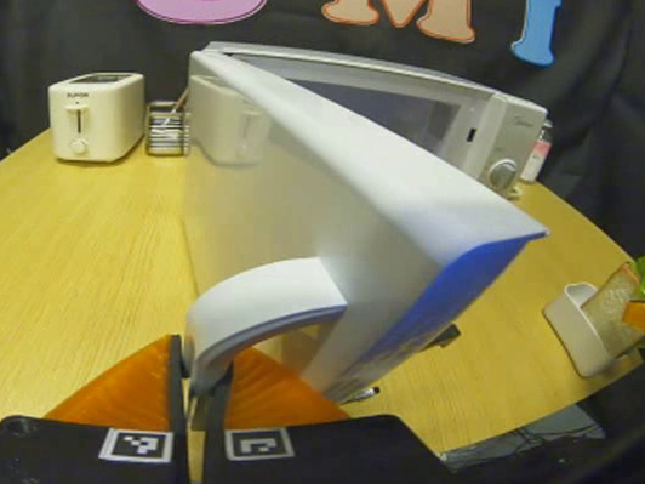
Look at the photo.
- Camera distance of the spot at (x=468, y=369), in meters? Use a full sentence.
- The depth of the spot at (x=468, y=369) is 0.325 m.
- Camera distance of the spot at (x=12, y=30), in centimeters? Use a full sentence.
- The camera sees the spot at (x=12, y=30) at a depth of 46.2 cm.
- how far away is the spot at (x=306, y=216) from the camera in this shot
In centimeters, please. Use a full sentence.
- The spot at (x=306, y=216) lies at roughly 12.6 cm from the camera.
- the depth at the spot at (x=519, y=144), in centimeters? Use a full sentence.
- From the viewpoint of this photo, the spot at (x=519, y=144) is 42.4 cm away.
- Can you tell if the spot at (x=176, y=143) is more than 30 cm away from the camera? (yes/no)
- yes
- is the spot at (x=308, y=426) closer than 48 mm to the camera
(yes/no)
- no
